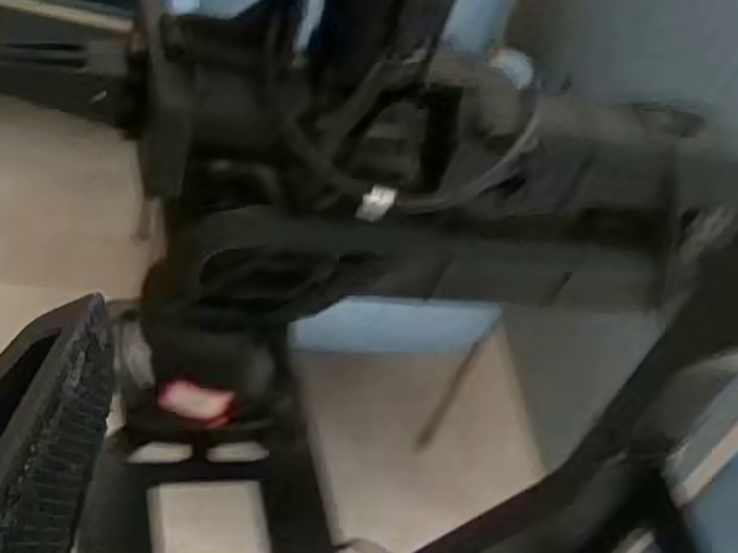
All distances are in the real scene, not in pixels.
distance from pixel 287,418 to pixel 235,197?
19.3 centimeters

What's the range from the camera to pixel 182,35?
46.8 centimeters

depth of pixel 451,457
173.8 centimeters

